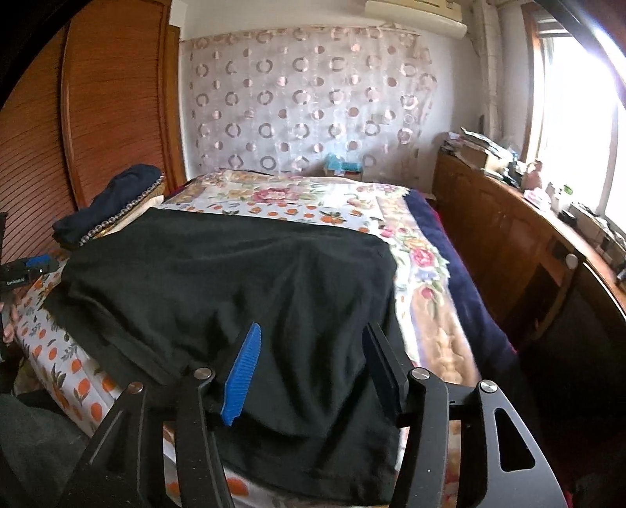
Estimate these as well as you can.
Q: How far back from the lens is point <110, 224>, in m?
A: Somewhere near 0.427 meters.
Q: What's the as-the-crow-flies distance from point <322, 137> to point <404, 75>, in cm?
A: I'd say 94.0 centimeters.
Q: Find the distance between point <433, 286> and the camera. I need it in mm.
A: Depth: 724 millimeters.
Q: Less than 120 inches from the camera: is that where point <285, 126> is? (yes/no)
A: yes
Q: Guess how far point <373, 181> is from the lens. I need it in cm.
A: The camera is 206.5 centimeters from point <373, 181>.
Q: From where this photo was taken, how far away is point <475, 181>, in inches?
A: Depth: 51.6 inches.
